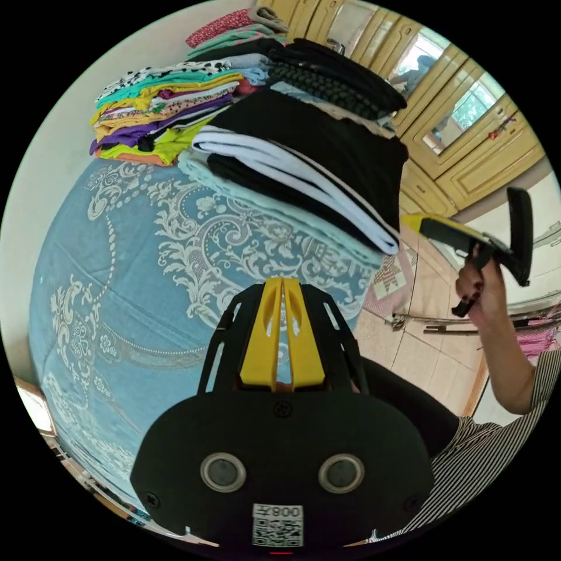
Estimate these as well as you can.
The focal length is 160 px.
Of point (x=413, y=240) and point (x=301, y=206), the one in front from the camera's view is point (x=301, y=206).
The distance between the lens and point (x=229, y=205) is 33.5 cm.
The direct distance between point (x=229, y=205) and point (x=162, y=268) works out to 20.2 cm.
From the viewpoint of this photo, point (x=162, y=268) is 29.3 cm away.
